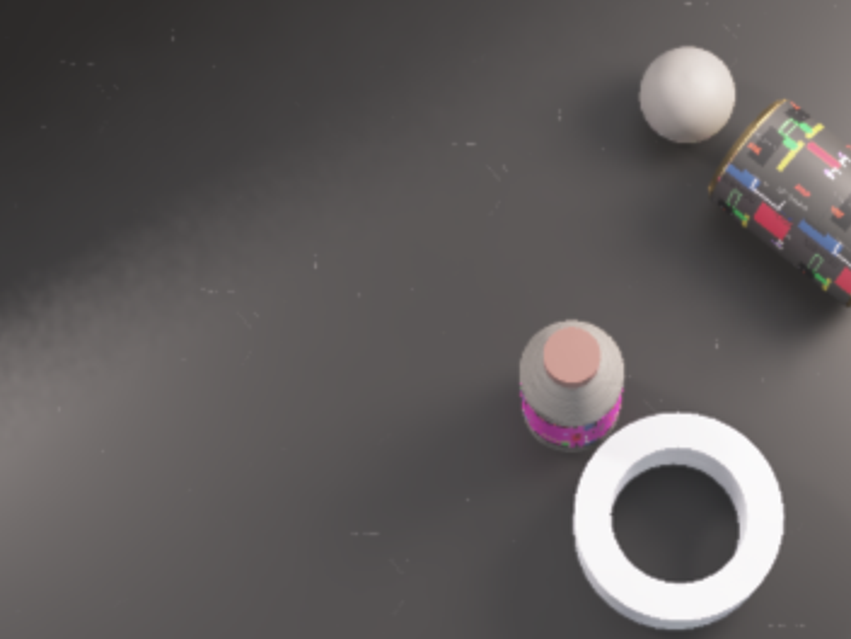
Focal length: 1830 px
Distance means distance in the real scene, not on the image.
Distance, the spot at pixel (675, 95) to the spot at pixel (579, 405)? ~8.1 in.
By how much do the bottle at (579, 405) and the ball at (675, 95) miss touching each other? ~5.5 in.
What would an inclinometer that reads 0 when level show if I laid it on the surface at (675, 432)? ~0 deg.
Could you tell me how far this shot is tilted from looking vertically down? ~16 deg.
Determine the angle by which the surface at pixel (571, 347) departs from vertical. ~90 deg.
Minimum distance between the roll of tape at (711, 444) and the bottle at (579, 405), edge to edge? ~0.3 in.
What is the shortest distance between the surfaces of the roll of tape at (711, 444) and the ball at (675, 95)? ~6.7 in.
